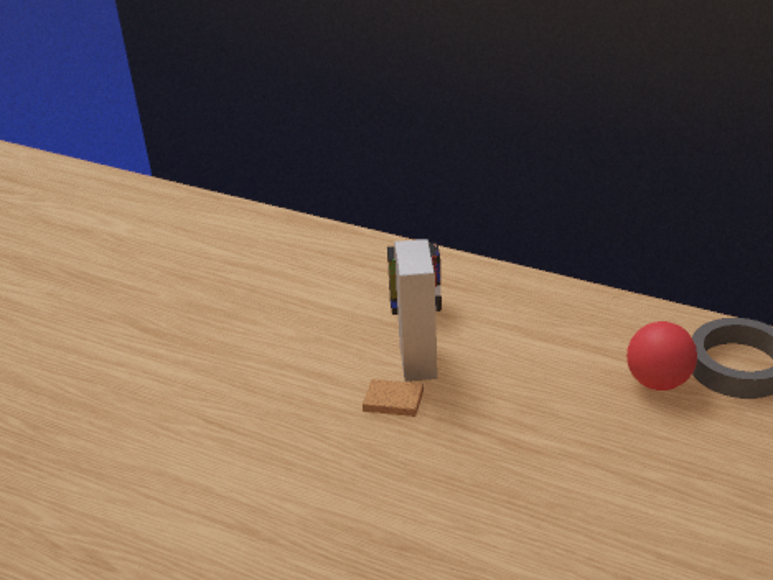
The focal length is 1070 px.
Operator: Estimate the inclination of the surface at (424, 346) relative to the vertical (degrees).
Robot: 0
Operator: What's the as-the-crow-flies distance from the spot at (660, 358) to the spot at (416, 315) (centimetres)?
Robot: 23
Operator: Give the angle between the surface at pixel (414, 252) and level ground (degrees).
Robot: 0
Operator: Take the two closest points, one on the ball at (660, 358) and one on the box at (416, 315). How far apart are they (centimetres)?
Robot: 18
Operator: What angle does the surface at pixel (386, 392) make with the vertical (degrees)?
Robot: 90
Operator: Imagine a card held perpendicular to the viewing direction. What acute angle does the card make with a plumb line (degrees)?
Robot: 34
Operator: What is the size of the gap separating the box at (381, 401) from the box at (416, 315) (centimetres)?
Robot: 1
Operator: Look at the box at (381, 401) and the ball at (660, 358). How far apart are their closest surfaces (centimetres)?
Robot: 20
